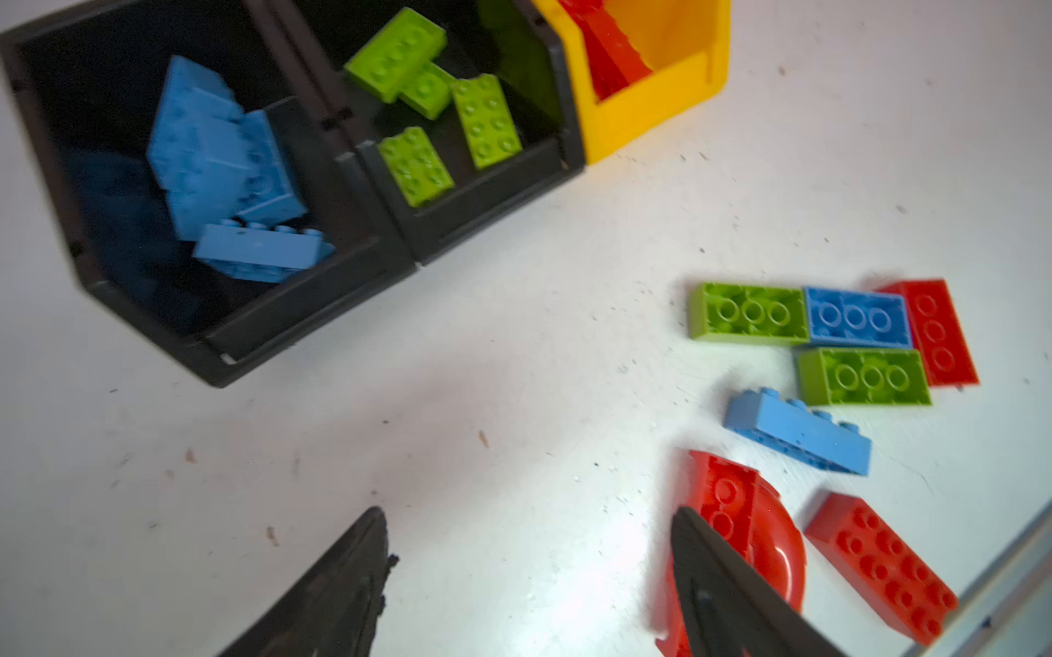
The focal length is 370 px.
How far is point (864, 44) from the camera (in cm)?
31.3
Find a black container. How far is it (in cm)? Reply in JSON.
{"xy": [100, 51], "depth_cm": 19.4}
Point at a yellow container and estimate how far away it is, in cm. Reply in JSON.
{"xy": [677, 33], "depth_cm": 25.9}
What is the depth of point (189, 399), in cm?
21.6
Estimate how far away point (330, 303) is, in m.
0.200
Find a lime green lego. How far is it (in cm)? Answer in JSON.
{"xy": [841, 375], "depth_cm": 22.5}
